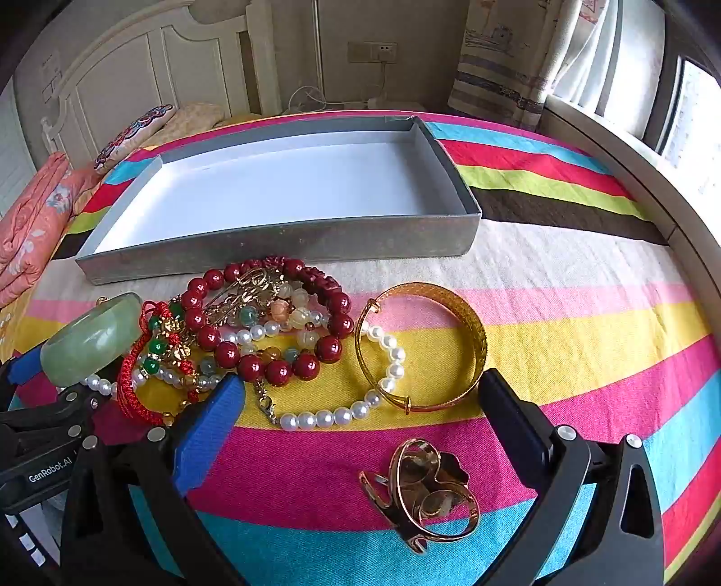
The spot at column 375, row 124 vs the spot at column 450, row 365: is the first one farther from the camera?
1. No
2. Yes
2
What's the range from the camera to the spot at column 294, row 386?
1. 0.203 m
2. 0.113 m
2
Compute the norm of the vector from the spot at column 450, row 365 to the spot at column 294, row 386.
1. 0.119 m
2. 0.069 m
2
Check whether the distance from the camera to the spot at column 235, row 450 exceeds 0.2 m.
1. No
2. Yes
1
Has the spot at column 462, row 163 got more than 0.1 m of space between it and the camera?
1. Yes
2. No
1
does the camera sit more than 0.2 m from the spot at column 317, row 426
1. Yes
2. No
2
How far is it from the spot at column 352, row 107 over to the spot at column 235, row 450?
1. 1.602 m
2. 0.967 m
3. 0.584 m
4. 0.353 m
2
